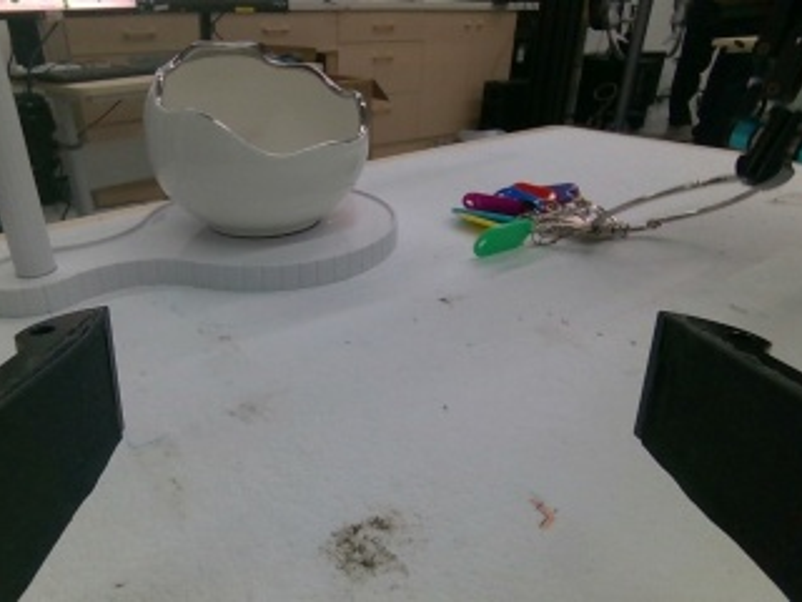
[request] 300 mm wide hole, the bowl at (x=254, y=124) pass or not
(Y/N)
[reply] Y
